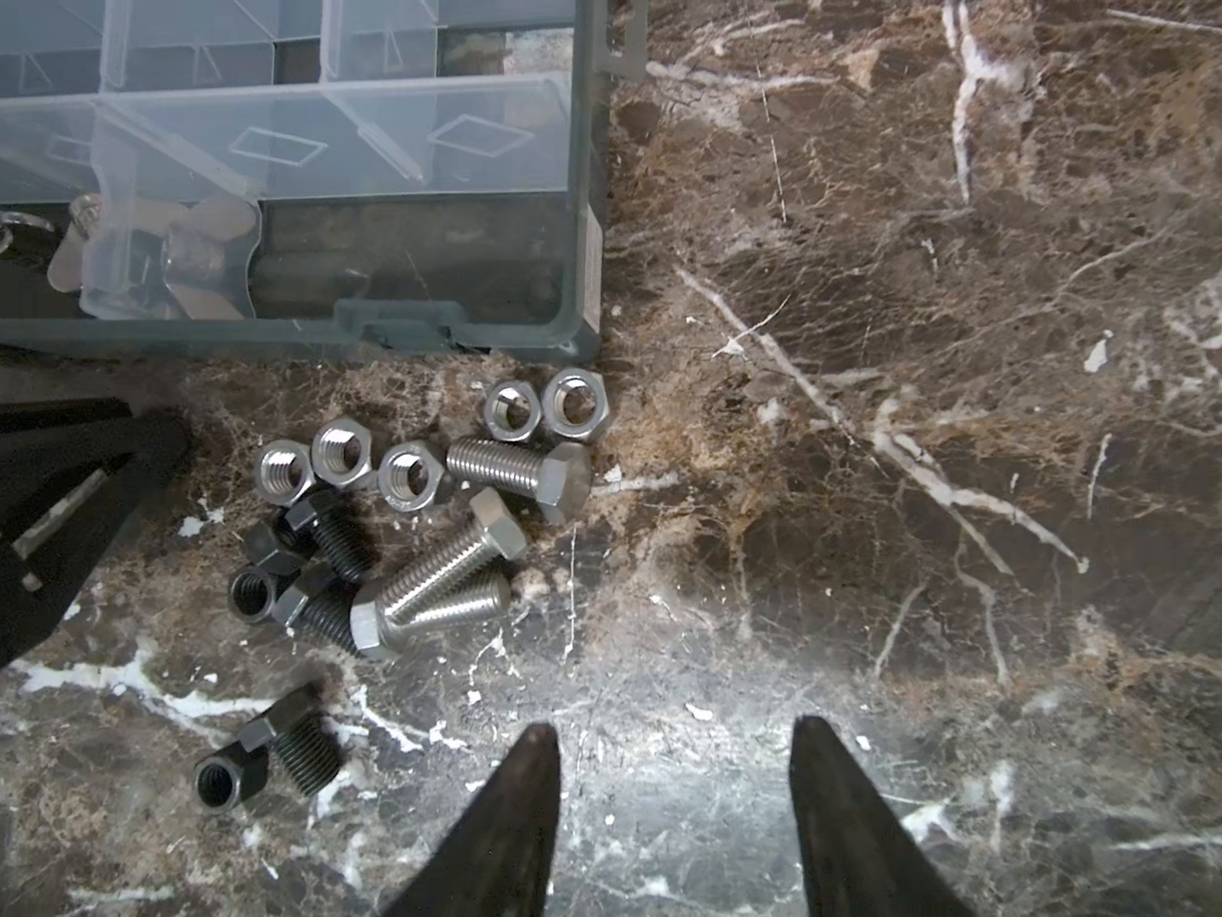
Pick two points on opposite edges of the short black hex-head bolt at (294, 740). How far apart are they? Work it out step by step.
Physical size ≈ 3.4 cm
Opposite edges: (270, 707), (326, 784)
Size in the image = √((326 − 270)² + (784 − 707)²) = 95 px
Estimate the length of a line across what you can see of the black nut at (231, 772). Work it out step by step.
Physical size ≈ 2.0 cm
Opposite edges: (219, 749), (246, 800)
Size in the image = √((246 − 219)² + (800 − 749)²) = 58 px
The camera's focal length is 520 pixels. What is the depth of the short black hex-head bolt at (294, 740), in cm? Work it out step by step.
Depth = focal length × physical size ÷ size in the image = 520 × 3.4 ÷ 95 = 18.6 cm
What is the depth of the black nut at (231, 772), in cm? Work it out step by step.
Depth = focal length × physical size ÷ size in the image = 520 × 2.0 ÷ 58 = 17.9 cm
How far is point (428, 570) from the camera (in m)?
0.17
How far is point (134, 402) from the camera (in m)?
0.22
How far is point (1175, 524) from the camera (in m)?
0.17
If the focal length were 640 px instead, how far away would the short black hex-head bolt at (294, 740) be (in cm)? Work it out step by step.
Depth = focal length × physical size ÷ size in the image = 640 × 3.4 ÷ 95 = 22.9 cm
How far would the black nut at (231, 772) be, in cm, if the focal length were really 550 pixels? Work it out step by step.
Depth = focal length × physical size ÷ size in the image = 550 × 2.0 ÷ 58 = 19.0 cm
